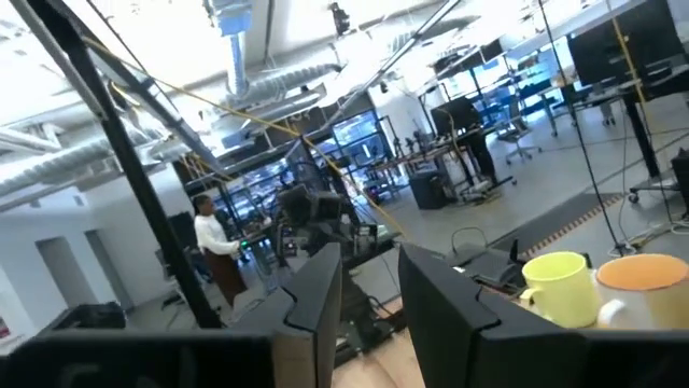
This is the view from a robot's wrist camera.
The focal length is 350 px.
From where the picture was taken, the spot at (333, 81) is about 5.4m away.
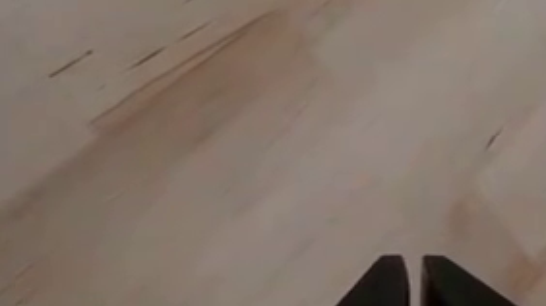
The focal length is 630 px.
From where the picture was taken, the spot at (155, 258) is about 0.2m away.
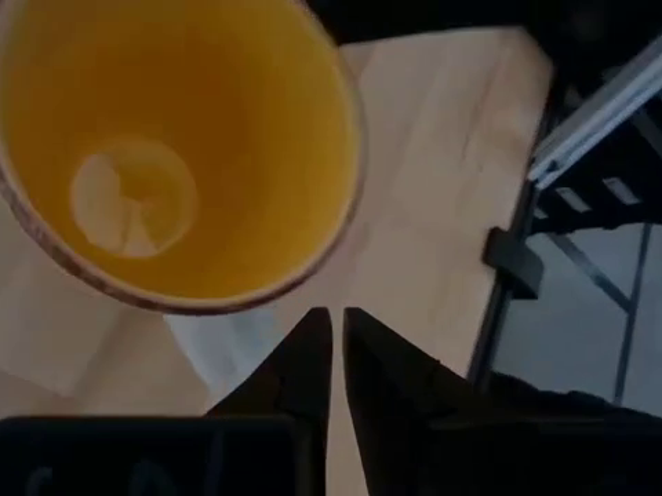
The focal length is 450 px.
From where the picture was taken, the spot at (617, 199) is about 0.4m away.
